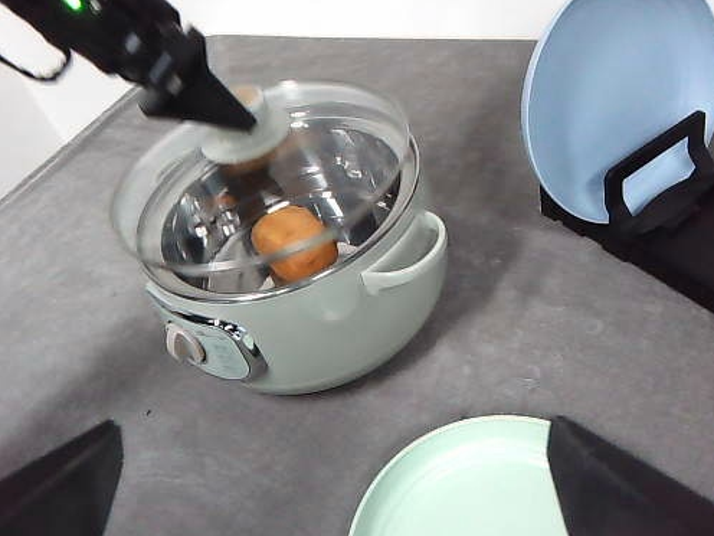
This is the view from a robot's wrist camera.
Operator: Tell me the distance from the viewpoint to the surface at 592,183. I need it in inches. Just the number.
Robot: 22.0
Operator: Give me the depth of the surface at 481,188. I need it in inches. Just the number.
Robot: 26.2
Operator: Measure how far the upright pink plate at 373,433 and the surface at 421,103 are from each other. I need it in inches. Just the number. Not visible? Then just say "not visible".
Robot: not visible
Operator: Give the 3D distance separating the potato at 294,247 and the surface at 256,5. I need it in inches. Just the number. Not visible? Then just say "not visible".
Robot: 25.6
